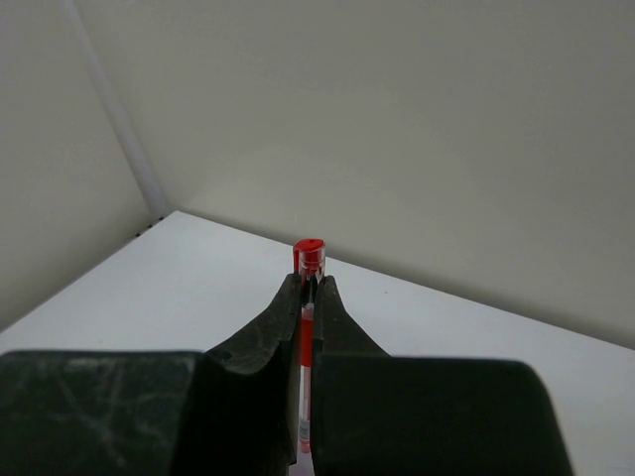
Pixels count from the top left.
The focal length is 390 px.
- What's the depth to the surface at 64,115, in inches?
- 24 inches.
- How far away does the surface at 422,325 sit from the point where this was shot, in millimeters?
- 499 millimeters.
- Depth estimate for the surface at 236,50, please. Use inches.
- 19 inches.
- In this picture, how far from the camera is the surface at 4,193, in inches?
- 22 inches.
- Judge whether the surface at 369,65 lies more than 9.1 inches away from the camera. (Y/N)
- Y.
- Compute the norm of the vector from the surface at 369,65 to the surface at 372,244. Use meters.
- 0.25 meters.
